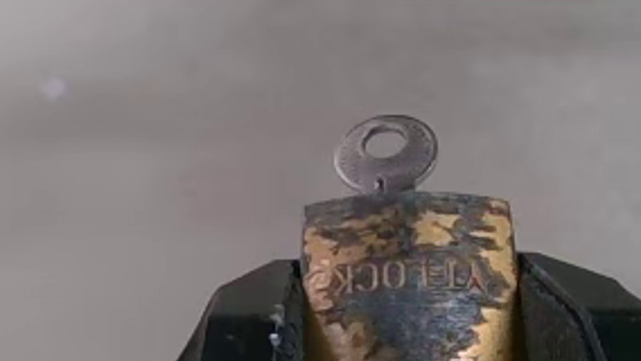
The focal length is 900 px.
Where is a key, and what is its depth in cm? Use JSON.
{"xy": [384, 152], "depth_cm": 11.2}
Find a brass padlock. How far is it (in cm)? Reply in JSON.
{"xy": [411, 303], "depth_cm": 9.0}
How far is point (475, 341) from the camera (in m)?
0.089
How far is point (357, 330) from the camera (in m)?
0.091
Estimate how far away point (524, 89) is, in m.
0.191
